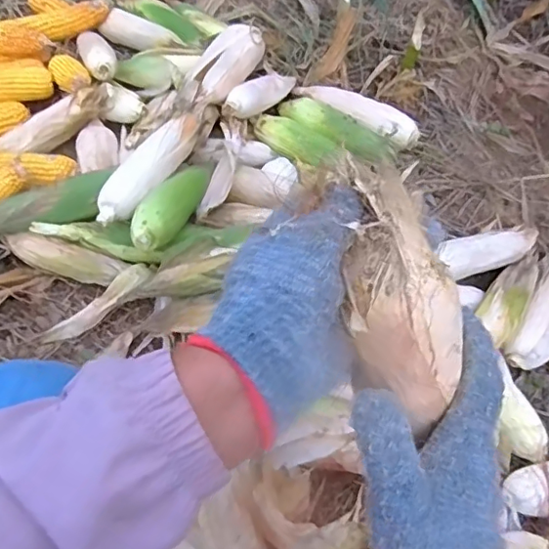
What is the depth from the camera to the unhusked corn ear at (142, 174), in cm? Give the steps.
Edge pixels: (198, 115), (96, 220)
True span across the view ≈ 22.6 cm
Apparent span = √((198 − 96)² + (220 − 115)²) = 146 px
Focal length ≈ 550 px
Distance = focal length × true span / apparent span = 550 × 22.6 / 146 = 85.1 cm
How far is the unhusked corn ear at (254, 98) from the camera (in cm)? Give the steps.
Edge pixels: (221, 110), (296, 81)
True span across the view ≈ 15.4 cm
Apparent span = √((296 − 221)² + (110 − 81)²) = 80 px
Distance = focal length × true span / apparent span = 550 × 15.4 / 80 = 105.9 cm
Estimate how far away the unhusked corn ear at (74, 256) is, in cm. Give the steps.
Edge pixels: (4, 239), (118, 274)
True span across the view ≈ 18.7 cm
Apparent span = √((118 − 4)² + (274 − 239)²) = 119 px
Distance = focal length × true span / apparent span = 550 × 18.7 / 119 = 86.4 cm
